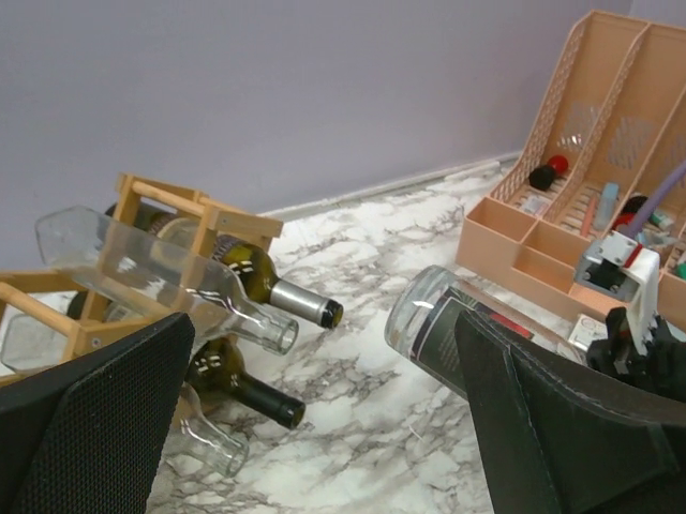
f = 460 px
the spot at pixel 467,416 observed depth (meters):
0.531
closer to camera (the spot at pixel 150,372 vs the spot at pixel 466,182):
spot at pixel 150,372
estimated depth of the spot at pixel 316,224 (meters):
0.771
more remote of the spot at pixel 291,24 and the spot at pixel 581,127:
spot at pixel 581,127
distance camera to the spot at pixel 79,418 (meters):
0.085
